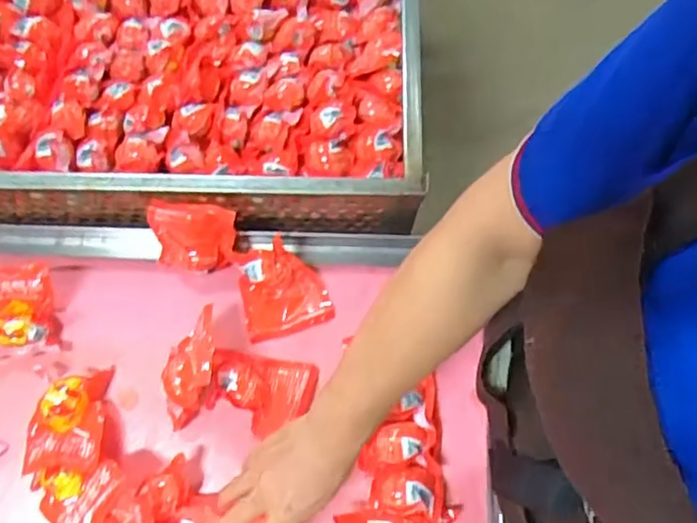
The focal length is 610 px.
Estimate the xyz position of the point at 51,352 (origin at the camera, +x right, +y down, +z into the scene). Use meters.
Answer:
(-0.327, 0.100, 0.667)

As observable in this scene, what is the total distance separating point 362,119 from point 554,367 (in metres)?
0.50

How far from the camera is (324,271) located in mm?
693

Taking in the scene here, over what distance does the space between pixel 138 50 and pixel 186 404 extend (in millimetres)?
461

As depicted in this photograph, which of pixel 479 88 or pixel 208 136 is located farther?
pixel 479 88

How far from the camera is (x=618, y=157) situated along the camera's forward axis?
27.5 cm

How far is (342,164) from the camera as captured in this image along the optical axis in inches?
28.70

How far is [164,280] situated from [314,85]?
30.2cm

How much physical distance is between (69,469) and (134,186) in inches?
11.41

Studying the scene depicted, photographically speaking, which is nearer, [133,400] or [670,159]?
[670,159]

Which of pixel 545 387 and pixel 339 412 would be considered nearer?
pixel 545 387

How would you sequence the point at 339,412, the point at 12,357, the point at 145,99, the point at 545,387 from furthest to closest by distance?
the point at 145,99, the point at 12,357, the point at 339,412, the point at 545,387

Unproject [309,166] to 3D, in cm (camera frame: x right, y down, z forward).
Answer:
(-4.7, -11.3, 72.9)

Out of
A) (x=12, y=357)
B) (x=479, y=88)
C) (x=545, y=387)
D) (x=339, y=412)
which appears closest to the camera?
(x=545, y=387)

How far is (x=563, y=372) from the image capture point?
0.982 feet

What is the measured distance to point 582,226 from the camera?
0.29 meters

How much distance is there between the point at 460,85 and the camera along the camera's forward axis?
76.99 inches

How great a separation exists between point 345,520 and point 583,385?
38.3 cm

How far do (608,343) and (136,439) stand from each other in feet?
1.75

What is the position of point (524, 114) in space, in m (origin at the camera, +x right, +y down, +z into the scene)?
(0.624, -0.523, 2.178)

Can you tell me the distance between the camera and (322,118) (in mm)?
733

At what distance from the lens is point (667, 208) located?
238 millimetres

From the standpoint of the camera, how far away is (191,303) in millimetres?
694
